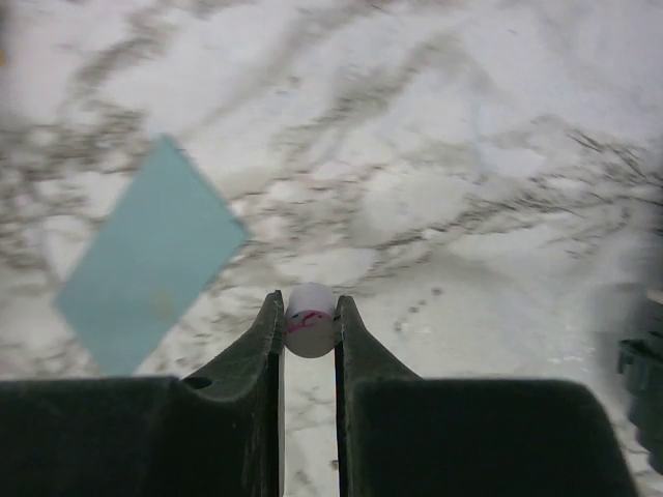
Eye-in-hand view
Operator: does the surface at (359, 192) exceed 40 centimetres in distance from the camera
Robot: no
Operator: What's the range from the camera to the surface at (248, 223)? Roughly is fine. Write numbers in words.
Robot: thirty centimetres
Operator: So how far is the surface at (188, 371) from the surface at (476, 195)? Roughly is fine. Write numbers in words.
Robot: twenty-seven centimetres
Operator: When you look at this picture and think about how far things are from the camera, which would you say is nearer, the surface at (476, 195) or the surface at (188, 371)?
Robot: the surface at (476, 195)
Operator: From the camera, how far is the surface at (98, 351)? Roughly is fine. Write numbers in words.
Robot: thirty-eight centimetres
